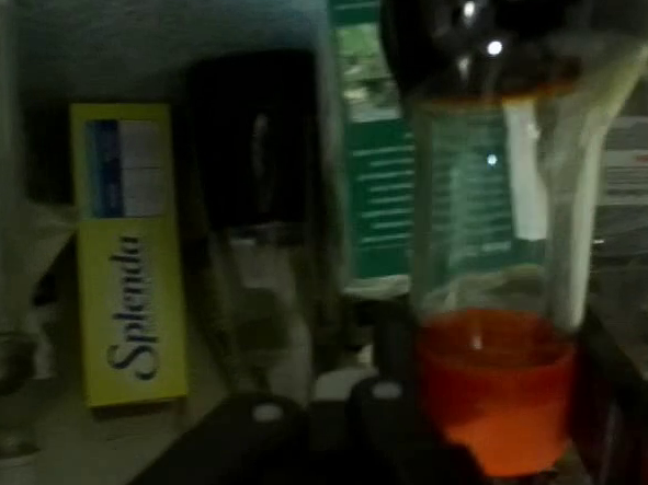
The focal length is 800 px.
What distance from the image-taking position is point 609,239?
299mm

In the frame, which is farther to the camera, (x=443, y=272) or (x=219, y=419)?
(x=443, y=272)

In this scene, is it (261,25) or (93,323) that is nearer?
(261,25)

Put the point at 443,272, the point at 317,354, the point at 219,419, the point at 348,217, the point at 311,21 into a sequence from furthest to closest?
the point at 317,354, the point at 311,21, the point at 348,217, the point at 443,272, the point at 219,419

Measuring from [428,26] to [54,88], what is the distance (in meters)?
0.29

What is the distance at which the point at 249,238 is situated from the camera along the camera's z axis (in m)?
0.34

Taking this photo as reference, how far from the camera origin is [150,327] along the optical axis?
0.39 meters

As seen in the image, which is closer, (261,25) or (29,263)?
(29,263)

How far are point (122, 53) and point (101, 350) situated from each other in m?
0.14

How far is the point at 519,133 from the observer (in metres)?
0.13

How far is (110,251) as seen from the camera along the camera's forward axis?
390 mm

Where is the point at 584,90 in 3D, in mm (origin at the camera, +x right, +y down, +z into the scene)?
(41, -24, 126)

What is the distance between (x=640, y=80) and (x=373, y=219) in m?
0.12

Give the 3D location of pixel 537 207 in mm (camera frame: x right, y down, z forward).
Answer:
(36, -6, 134)

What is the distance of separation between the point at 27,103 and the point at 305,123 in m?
0.14

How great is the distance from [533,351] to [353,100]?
154 mm

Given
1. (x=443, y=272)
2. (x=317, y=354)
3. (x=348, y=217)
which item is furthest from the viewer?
(x=317, y=354)

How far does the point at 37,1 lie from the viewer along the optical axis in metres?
0.29

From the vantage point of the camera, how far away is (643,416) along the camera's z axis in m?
0.12

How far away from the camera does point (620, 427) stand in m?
0.13

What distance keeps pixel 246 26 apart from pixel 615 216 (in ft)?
0.53

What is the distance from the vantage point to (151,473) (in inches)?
4.12

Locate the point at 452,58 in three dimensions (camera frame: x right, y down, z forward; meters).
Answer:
(0.020, -0.028, 0.124)
